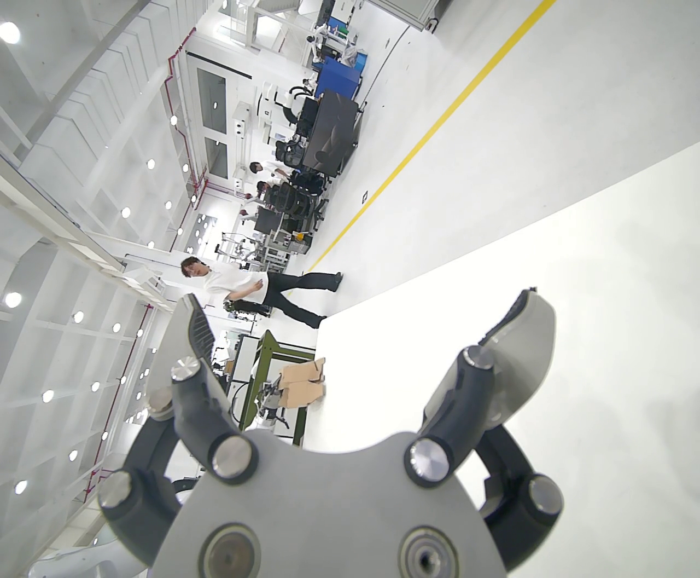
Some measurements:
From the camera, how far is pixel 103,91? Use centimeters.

It's 363.0 centimeters away.

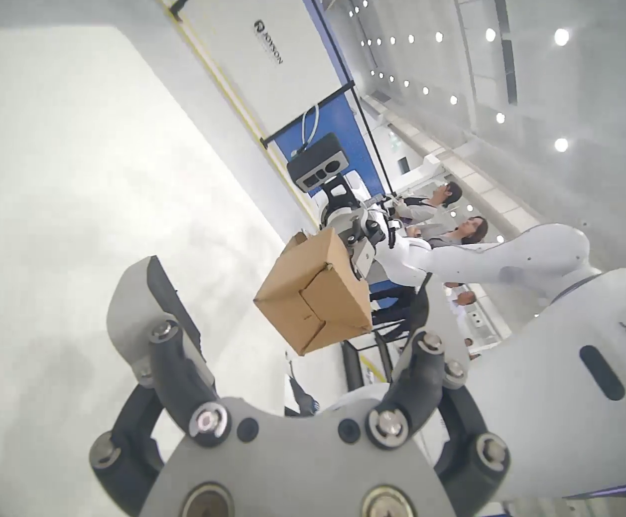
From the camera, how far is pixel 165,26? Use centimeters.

It's 182.9 centimeters away.

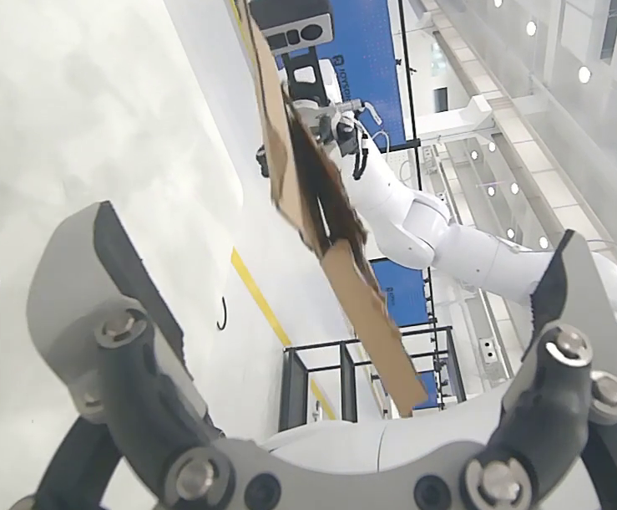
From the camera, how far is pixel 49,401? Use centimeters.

It's 30.8 centimeters away.

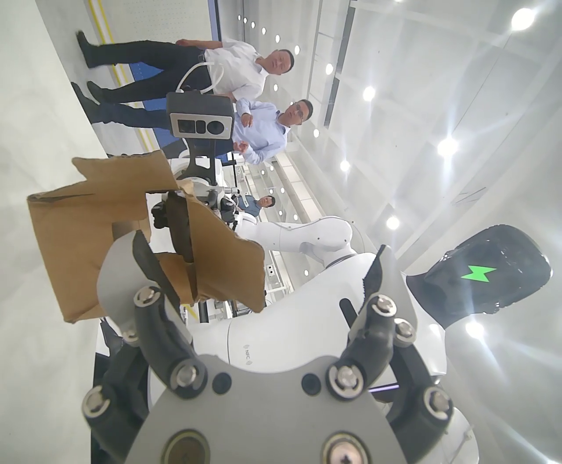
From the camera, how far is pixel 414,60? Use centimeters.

It's 289.7 centimeters away.

